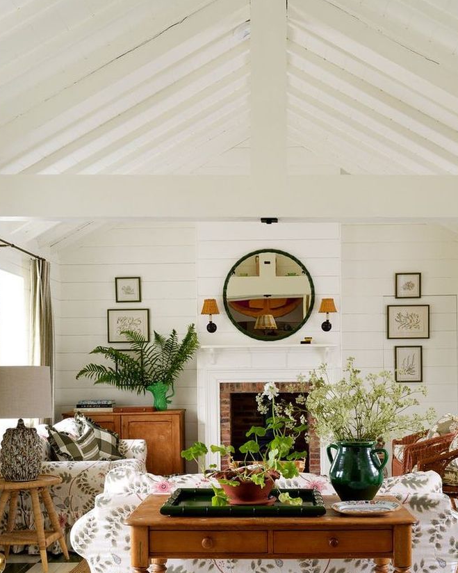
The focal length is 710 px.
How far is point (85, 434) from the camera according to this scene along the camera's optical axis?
636cm

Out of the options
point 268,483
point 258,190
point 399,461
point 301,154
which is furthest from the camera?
point 301,154

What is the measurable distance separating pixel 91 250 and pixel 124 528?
5.18m

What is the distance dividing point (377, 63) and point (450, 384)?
408 centimetres

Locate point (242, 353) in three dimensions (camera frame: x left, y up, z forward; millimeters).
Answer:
(-144, -732, 7682)

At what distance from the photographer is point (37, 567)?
491 cm

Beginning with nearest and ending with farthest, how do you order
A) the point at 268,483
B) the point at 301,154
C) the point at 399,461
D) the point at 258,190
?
the point at 268,483, the point at 258,190, the point at 399,461, the point at 301,154

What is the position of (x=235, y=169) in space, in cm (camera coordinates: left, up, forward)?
(-7, 122, 756)

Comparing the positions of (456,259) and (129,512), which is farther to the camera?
(456,259)

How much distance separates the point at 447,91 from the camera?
14.6 ft

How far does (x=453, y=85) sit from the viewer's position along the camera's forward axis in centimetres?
446

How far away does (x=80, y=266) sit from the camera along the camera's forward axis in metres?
8.10

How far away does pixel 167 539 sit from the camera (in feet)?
8.98

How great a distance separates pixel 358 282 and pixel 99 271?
292 cm

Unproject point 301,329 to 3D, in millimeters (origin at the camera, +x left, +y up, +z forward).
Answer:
(-798, -469, 7710)

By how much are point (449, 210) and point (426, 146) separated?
52.1 inches

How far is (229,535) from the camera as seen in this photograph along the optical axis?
2.72m

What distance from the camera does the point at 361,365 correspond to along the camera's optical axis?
7.74 m

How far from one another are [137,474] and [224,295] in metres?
4.49

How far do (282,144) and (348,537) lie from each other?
99.1 inches

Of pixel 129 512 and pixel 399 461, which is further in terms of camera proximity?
pixel 399 461

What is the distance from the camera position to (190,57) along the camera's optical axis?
503 centimetres
